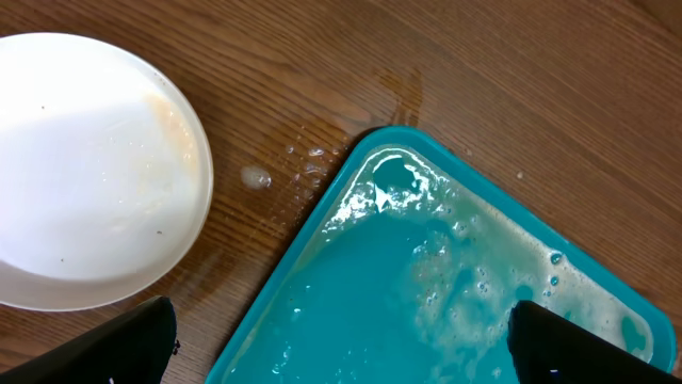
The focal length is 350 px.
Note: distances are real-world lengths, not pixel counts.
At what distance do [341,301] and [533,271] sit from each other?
192mm

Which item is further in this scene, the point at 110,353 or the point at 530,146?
the point at 530,146

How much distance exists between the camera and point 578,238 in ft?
1.160

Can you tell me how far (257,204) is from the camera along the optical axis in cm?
28.7

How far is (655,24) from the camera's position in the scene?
36.6 cm

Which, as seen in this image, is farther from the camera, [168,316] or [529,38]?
[529,38]

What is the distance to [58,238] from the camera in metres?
0.251

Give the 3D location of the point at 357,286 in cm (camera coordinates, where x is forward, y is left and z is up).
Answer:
(30.3, -1.3, -8.1)

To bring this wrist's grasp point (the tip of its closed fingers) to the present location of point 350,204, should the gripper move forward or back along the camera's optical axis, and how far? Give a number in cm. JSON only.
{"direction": "forward", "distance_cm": 20.3}

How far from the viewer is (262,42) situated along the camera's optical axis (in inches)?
11.22

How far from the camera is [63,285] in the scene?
247mm

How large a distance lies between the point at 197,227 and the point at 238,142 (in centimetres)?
7.6

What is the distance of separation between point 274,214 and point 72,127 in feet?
0.527

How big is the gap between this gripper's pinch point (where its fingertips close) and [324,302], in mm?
211

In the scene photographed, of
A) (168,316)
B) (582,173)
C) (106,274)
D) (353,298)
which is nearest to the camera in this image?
(168,316)

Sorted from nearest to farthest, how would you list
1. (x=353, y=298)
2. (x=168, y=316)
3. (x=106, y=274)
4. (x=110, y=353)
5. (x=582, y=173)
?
1. (x=110, y=353)
2. (x=168, y=316)
3. (x=106, y=274)
4. (x=353, y=298)
5. (x=582, y=173)

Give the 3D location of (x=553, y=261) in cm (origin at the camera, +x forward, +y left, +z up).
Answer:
(34.0, -20.9, -6.8)

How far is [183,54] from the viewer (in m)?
0.273

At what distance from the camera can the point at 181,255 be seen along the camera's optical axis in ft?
0.829

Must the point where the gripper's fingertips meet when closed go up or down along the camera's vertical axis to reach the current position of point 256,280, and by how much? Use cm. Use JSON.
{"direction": "down", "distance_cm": 3.9}

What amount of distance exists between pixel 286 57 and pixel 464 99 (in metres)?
0.167

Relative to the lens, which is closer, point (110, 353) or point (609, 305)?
point (110, 353)

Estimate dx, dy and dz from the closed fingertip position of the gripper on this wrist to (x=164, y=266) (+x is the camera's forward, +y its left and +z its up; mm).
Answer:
(158, 130, -20)

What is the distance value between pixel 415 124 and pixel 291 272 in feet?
0.558

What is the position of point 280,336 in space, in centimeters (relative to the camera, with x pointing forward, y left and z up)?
(29.1, 5.2, -12.1)

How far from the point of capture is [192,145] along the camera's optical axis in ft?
0.862

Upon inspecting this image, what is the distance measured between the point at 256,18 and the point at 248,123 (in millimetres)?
86
